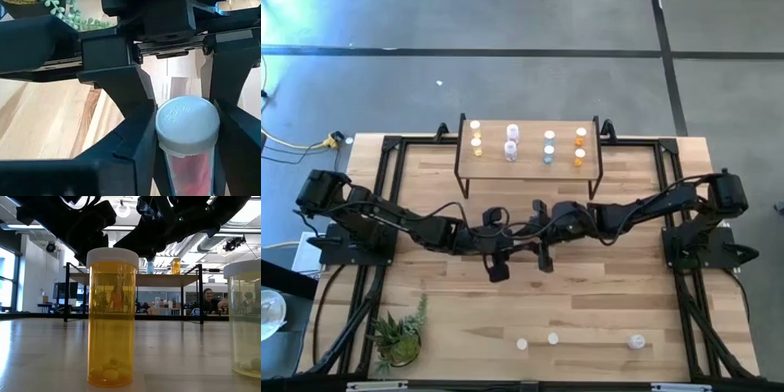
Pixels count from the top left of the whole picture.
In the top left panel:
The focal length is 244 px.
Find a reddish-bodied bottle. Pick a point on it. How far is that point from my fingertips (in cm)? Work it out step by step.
Where the fingertips would meet: at (187, 108), depth ≈ 10.9 cm
Reddish-bodied bottle: at (186, 134), depth ≈ 8.8 cm
Forward = object depth − fingertip depth = 8.8 − 10.9 = -2.1 cm
Right of the fingertips ≈ -0.2 cm
Down from the fingertips ≈ 0.6 cm
Distance = √(forward² + right² + down²) = √((-2.1)² + (-0.2)² + 0.6²) = 2.2 cm
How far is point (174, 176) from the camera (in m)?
0.10
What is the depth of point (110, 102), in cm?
29.7
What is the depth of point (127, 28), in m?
0.11
